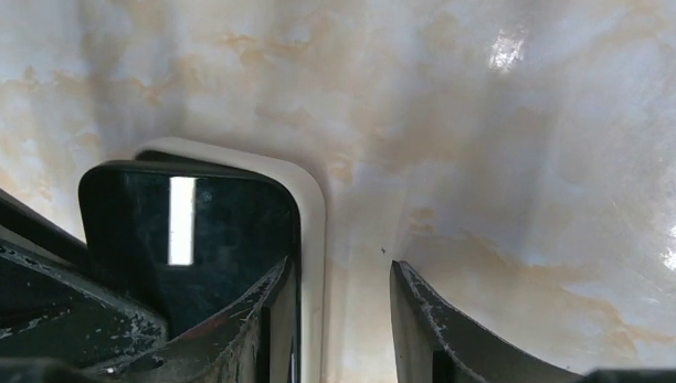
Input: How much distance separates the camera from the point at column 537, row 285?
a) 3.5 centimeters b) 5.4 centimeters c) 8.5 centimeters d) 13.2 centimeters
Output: d) 13.2 centimeters
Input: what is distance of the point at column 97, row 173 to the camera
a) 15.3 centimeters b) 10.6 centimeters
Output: a) 15.3 centimeters
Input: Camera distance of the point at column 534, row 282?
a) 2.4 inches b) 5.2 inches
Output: b) 5.2 inches
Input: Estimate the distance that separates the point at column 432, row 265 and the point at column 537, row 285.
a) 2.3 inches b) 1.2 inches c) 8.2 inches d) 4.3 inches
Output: b) 1.2 inches
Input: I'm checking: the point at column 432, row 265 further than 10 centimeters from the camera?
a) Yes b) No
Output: a) Yes
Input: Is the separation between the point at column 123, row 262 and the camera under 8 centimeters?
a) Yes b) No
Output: b) No
